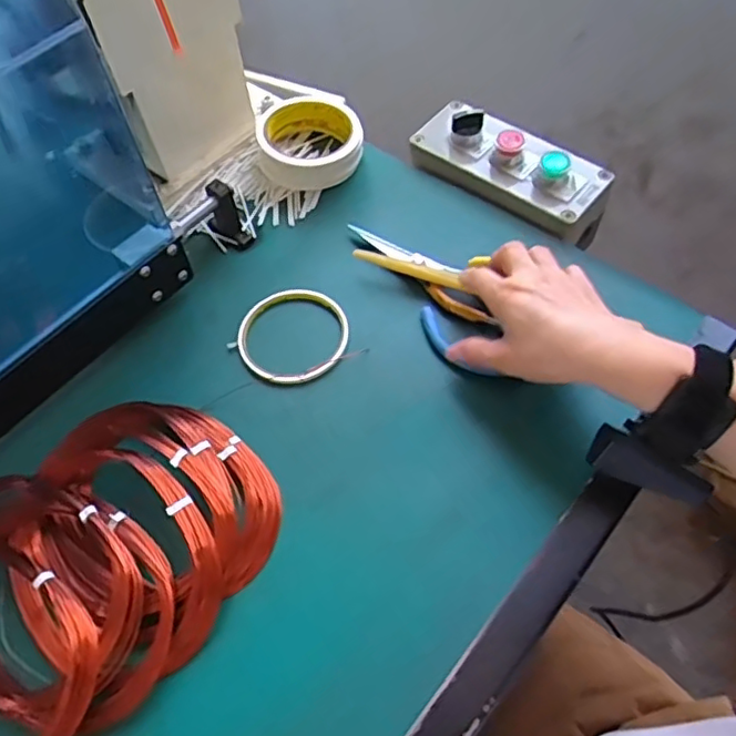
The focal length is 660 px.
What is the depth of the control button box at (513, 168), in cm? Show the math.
Edge pixels: (423, 125), (603, 215)
Real size ≈ 18.2 cm
Apparent size = √((603 - 423)² + (215 - 125)²) = 201 px
Distance = focal length · real size / apparent size = 660 · 18.2 / 201 = 59.8 cm
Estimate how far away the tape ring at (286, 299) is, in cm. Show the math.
Edge pixels: (236, 337), (349, 337)
Real size ≈ 8.8 cm
Apparent size = 349 - 236 = 113 px
Distance = focal length · real size / apparent size = 660 · 8.8 / 113 = 51.4 cm
